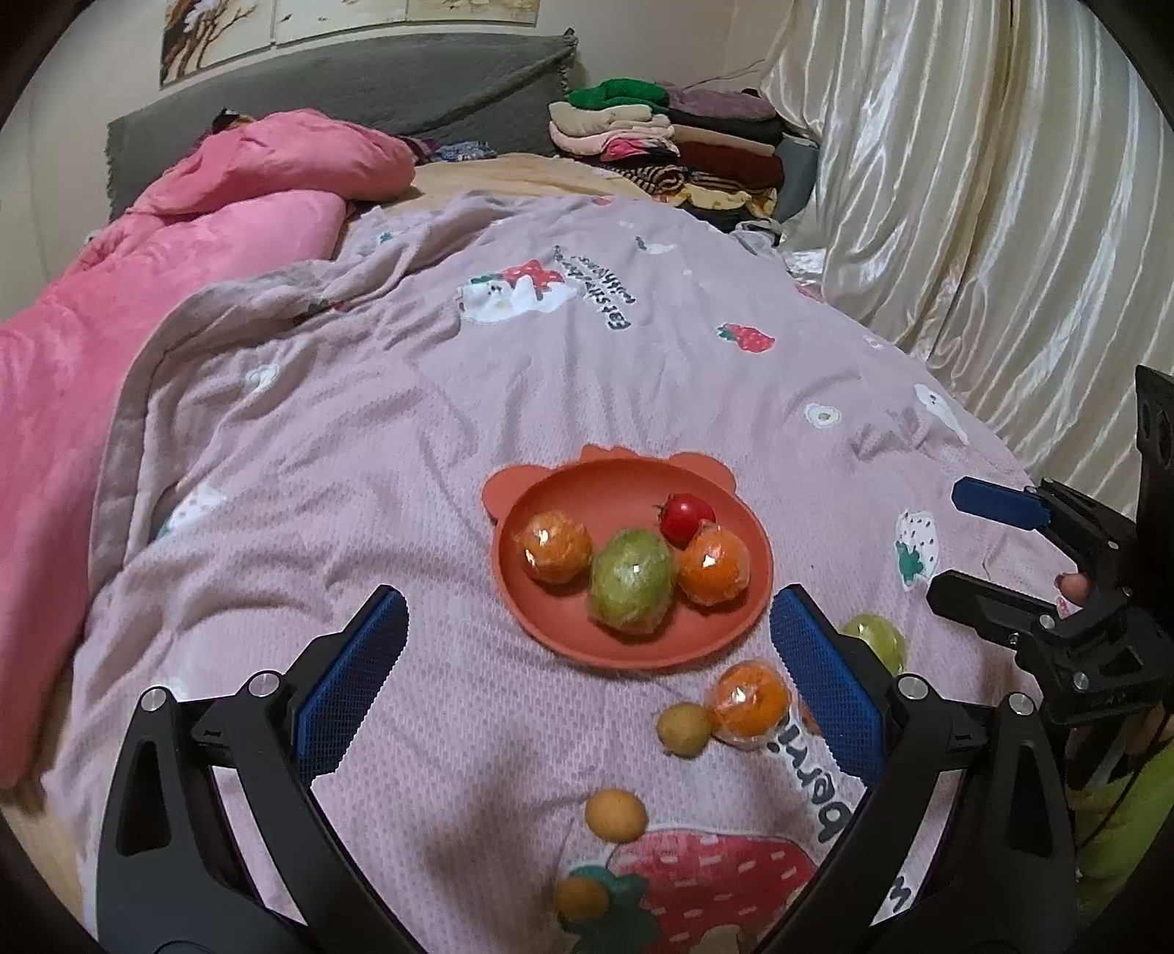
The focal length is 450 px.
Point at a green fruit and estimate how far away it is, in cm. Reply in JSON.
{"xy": [629, 597], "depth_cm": 20.7}
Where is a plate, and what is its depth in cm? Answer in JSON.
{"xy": [613, 488], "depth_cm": 27.9}
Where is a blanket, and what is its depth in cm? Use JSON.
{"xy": [254, 203], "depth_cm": 38.9}
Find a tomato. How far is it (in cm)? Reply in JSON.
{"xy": [682, 514], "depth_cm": 25.8}
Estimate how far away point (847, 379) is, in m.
0.403
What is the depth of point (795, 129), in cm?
138.7
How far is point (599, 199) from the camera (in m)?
0.835
